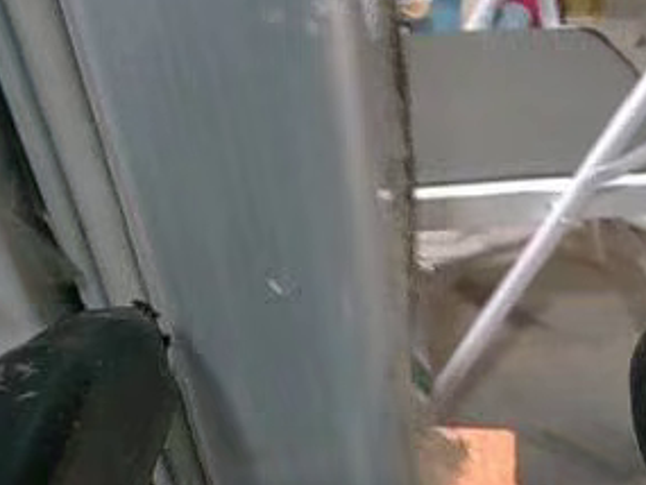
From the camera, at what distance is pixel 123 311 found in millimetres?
105

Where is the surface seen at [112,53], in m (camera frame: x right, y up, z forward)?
(-0.020, 0.018, 0.089)

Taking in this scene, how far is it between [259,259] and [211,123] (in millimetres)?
17

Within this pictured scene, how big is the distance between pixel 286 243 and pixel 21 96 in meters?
0.03

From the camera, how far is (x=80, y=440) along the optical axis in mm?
75

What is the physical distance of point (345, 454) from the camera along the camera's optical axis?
118 millimetres

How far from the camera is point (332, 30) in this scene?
8.9 centimetres

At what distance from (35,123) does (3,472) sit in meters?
0.04

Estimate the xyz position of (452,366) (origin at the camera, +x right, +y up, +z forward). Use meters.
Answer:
(0.125, -0.119, 0.887)

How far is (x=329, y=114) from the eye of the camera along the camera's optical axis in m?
0.09

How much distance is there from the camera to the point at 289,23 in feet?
0.29

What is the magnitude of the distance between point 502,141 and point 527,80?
101 millimetres

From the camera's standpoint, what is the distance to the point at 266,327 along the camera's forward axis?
106 mm

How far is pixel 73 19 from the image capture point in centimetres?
8.8

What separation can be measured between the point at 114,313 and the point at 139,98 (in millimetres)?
25

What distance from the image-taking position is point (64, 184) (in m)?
0.10

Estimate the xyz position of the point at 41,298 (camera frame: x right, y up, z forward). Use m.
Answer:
(-0.033, -0.007, 0.111)
